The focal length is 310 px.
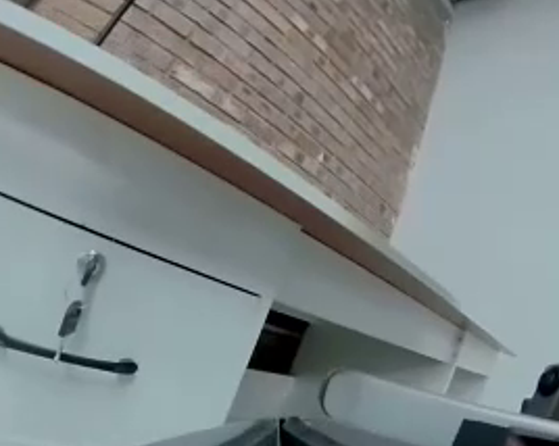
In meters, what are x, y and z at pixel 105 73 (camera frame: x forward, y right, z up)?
(0.152, -0.092, 0.082)

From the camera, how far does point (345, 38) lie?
3.636 feet

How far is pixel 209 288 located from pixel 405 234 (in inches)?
46.73

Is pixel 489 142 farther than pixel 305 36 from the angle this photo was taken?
Yes

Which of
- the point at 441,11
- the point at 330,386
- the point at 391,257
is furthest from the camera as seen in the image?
the point at 441,11

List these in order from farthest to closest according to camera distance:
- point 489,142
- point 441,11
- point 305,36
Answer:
1. point 441,11
2. point 489,142
3. point 305,36

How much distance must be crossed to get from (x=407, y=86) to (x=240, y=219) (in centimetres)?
139.5

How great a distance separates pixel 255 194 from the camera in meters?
0.267

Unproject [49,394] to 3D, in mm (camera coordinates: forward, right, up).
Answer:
(183, -174, -125)

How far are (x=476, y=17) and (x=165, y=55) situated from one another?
1.741m

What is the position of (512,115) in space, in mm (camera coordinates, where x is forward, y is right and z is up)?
(1138, 962, 470)

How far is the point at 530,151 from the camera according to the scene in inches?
40.40

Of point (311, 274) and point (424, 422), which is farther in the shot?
point (311, 274)

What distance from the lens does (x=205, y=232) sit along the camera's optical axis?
0.831ft

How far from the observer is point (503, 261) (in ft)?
3.111

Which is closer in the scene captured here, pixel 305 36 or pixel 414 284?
pixel 414 284

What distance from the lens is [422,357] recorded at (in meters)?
0.625

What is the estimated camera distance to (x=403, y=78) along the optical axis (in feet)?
4.373

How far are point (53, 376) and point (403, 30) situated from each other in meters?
1.699

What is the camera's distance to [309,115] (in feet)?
3.378

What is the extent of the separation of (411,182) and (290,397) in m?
1.045

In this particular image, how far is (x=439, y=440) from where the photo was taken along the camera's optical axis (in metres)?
0.089

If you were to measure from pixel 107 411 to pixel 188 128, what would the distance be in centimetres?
22.6
